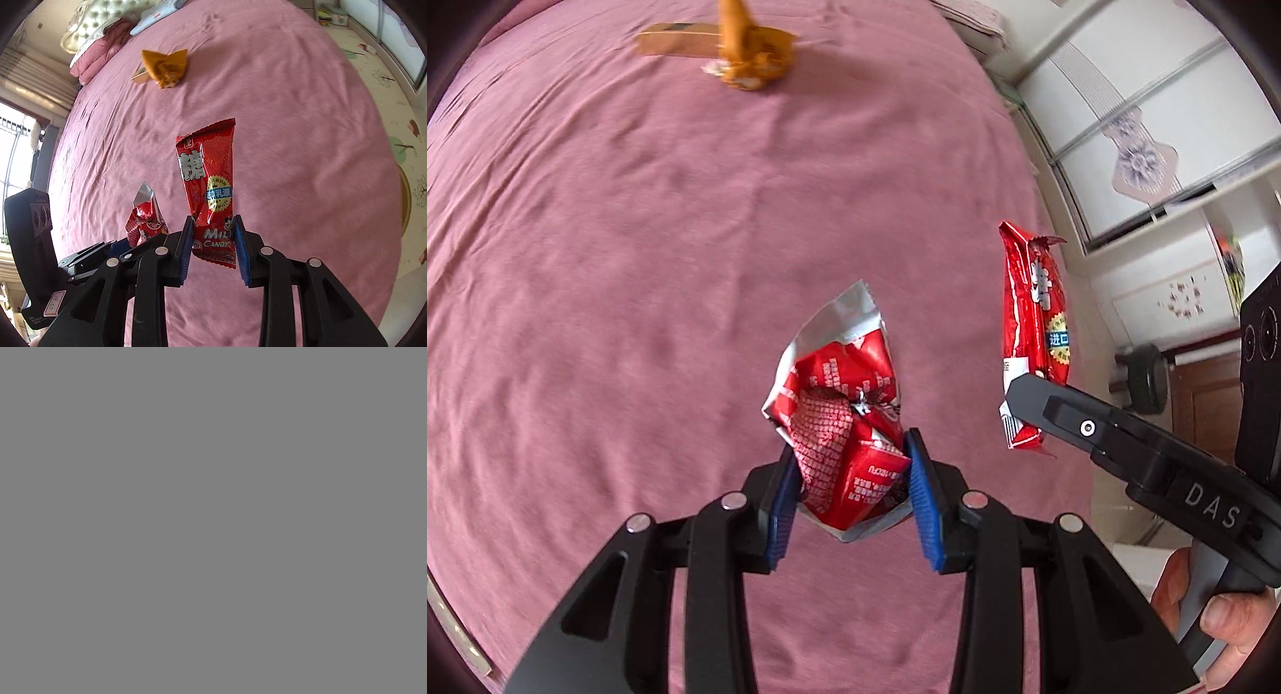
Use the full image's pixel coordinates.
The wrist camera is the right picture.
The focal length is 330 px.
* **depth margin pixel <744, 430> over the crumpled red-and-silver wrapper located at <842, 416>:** 7.9 centimetres
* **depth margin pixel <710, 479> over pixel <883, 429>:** 6.0 centimetres
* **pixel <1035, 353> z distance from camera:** 12.1 centimetres
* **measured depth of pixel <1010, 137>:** 36.4 centimetres
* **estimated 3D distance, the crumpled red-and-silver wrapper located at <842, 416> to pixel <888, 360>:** 2.7 centimetres
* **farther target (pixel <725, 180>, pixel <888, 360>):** pixel <725, 180>
